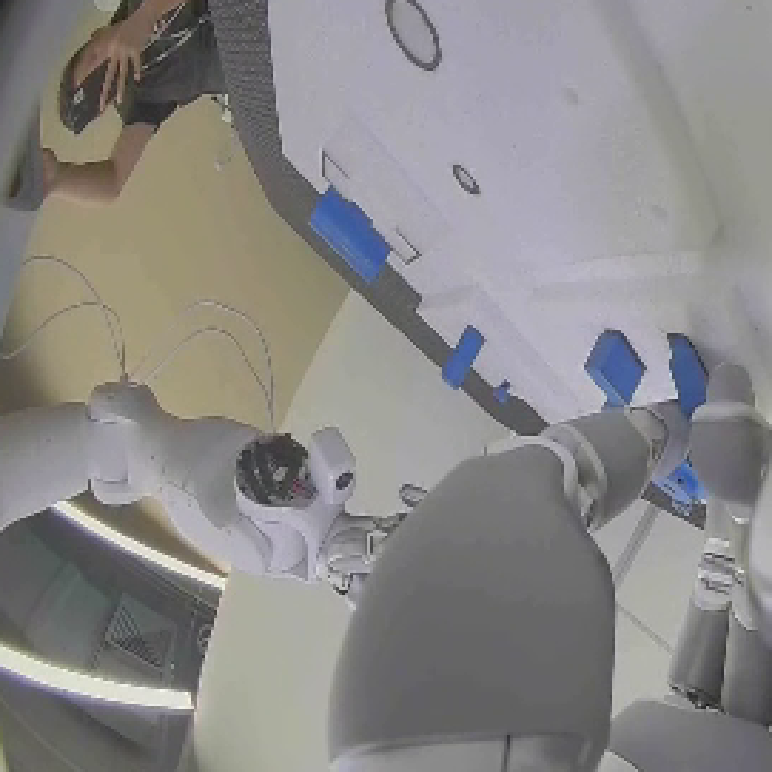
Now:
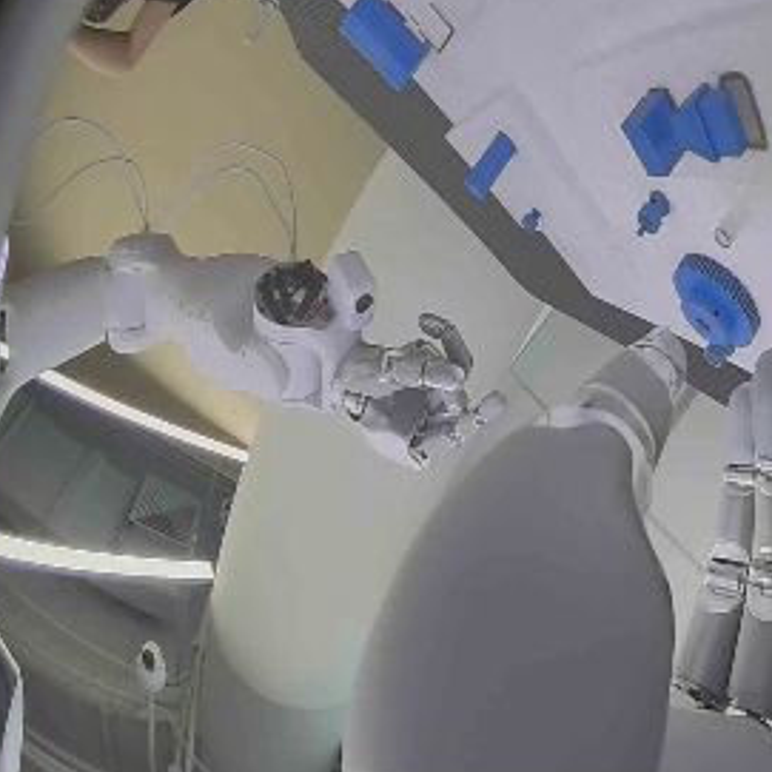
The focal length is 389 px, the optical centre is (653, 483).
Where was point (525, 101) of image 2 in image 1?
[491, 302]
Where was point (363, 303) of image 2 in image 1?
[343, 480]
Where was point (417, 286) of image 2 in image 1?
[390, 417]
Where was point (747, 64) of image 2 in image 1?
[690, 329]
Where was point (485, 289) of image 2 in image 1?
[457, 415]
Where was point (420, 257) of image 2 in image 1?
[392, 389]
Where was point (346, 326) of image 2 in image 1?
[328, 502]
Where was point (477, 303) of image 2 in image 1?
[450, 430]
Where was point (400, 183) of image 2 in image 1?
[369, 316]
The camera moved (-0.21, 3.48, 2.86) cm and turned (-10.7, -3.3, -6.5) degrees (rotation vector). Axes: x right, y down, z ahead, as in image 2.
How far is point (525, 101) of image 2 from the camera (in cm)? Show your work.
Same point in image 1: (491, 302)
Lens distortion: too large to triangulate
Depth by eye ~ 17.0 cm
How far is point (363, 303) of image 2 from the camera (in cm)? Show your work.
Same point in image 1: (343, 480)
Lens distortion: too large to triangulate
Depth by eye ~ 25.0 cm
